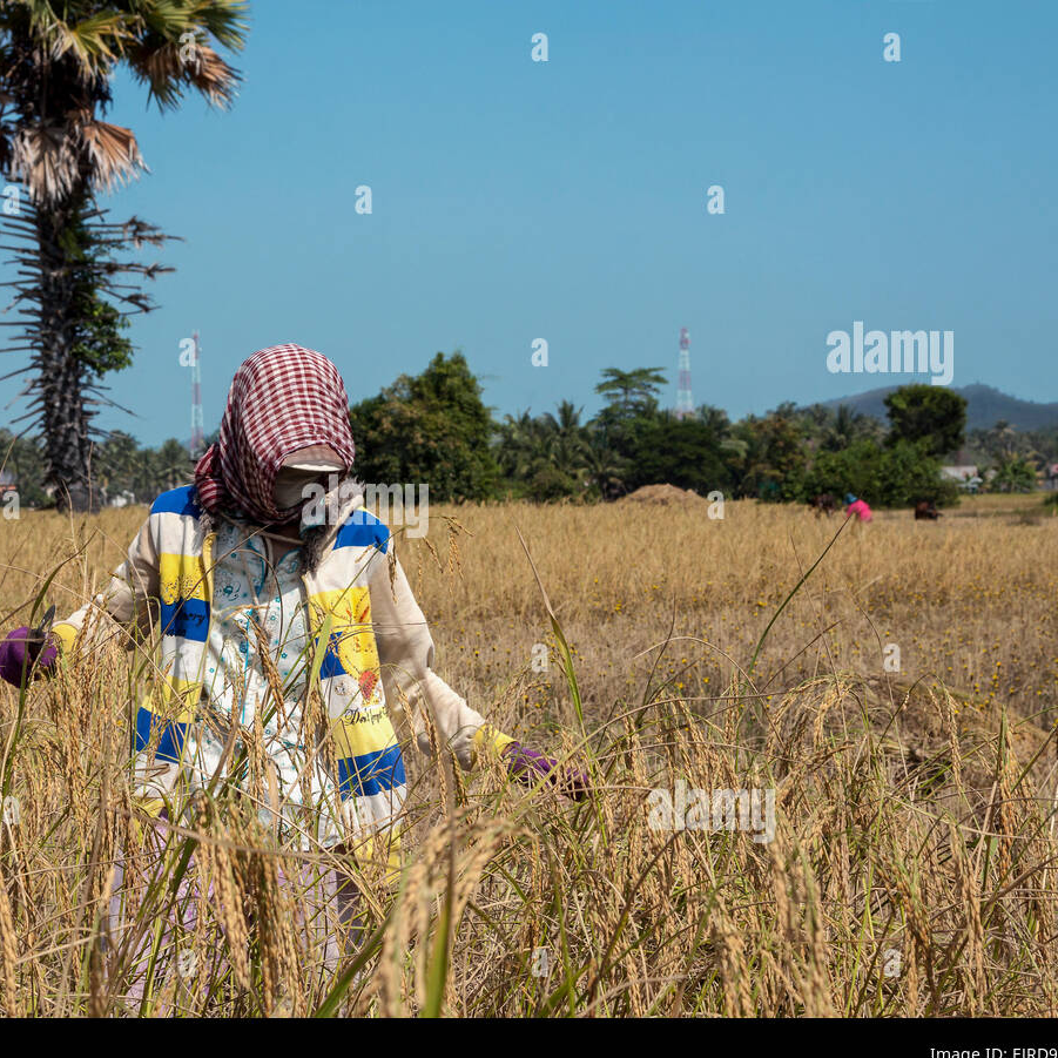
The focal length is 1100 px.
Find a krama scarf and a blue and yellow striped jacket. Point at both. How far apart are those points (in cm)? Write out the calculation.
Krama scarf: at (273, 430), depth ≈ 175.8 cm
Blue and yellow striped jacket: at (325, 664), depth ≈ 181.9 cm
Difference across the image ≈ 38.9 cm
Depth difference = 181.9 - 175.8 = 6.1 cm
Distance = √(difference across the image² + depth difference²) = √(38.9² + 6.1²) = 39.4 cm
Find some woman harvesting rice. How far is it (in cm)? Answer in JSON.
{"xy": [280, 633], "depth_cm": 187.1}
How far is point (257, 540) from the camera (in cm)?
190.9
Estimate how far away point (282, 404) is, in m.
1.77
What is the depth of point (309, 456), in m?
1.76
